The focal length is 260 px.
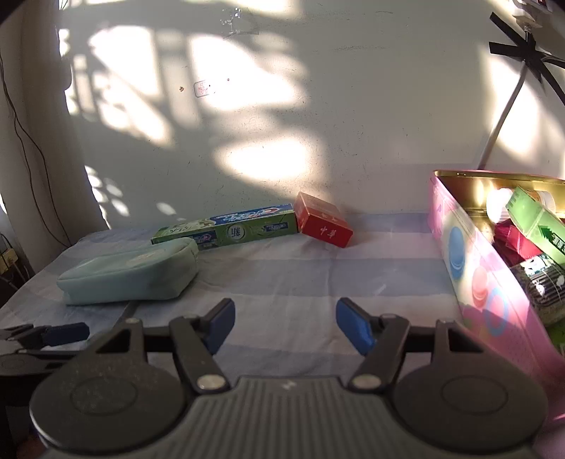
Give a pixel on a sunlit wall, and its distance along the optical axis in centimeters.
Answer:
(282, 105), 32.2 centimeters

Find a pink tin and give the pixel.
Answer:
(473,268)

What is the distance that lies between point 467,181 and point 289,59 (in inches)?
11.40

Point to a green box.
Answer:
(536, 219)

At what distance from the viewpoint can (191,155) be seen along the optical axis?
1.257 ft

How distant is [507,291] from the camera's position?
0.336 ft

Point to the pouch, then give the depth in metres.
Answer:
(130,272), 0.230 metres

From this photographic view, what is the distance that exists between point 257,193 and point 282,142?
90 mm

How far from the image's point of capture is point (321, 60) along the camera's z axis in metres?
0.28

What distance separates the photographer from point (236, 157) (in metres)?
0.37

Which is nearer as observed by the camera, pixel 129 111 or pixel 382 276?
pixel 382 276

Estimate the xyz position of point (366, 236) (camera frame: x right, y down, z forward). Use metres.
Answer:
(0.093, -0.007, 0.309)

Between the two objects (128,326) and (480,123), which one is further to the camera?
(480,123)

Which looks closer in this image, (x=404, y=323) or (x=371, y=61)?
(x=404, y=323)

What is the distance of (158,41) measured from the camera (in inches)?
11.12

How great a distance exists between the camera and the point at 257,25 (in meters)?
0.26

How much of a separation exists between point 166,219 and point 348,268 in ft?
1.19

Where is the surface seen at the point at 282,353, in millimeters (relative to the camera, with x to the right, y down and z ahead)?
(-5, 80, 178)

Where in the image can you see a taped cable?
(508, 108)

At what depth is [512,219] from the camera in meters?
0.17

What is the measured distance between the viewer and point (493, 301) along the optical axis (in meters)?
0.12

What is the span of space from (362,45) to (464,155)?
0.21 metres
